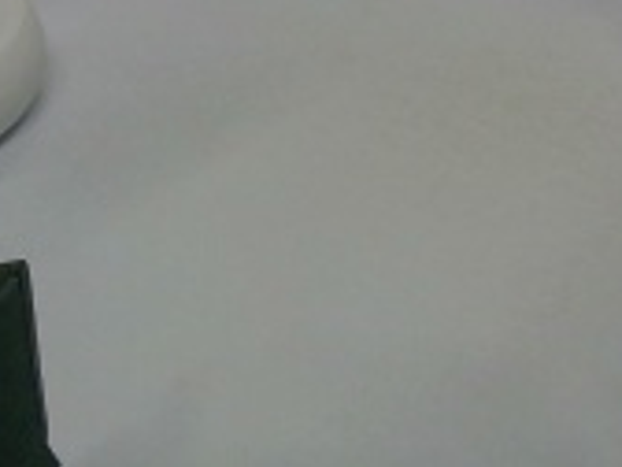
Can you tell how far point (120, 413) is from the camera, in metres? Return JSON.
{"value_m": 0.179}

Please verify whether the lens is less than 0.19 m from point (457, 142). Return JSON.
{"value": false}

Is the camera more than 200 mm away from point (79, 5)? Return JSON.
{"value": true}

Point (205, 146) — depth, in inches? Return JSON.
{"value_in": 10.2}

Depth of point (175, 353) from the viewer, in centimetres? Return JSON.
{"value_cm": 19.2}

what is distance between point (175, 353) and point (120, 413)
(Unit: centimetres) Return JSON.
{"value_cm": 2.0}

